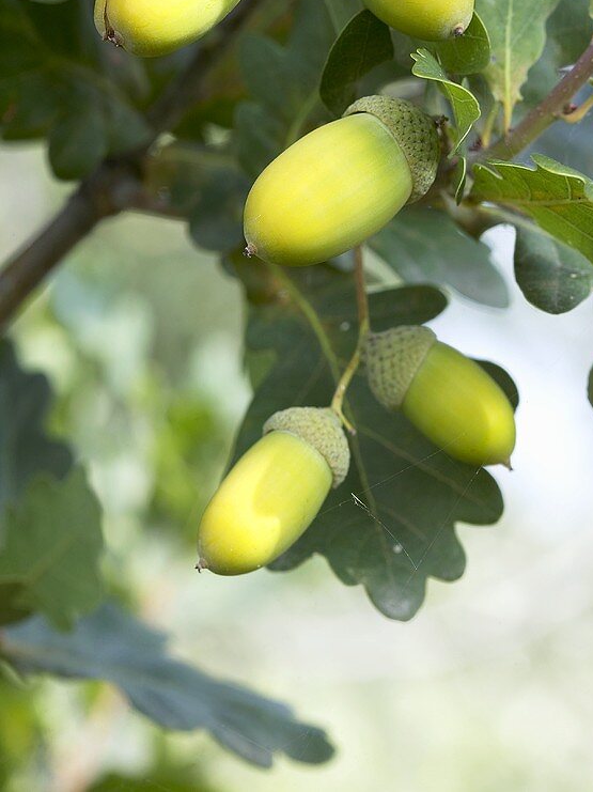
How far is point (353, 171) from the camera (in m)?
0.536
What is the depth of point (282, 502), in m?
0.544
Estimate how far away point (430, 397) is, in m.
0.561
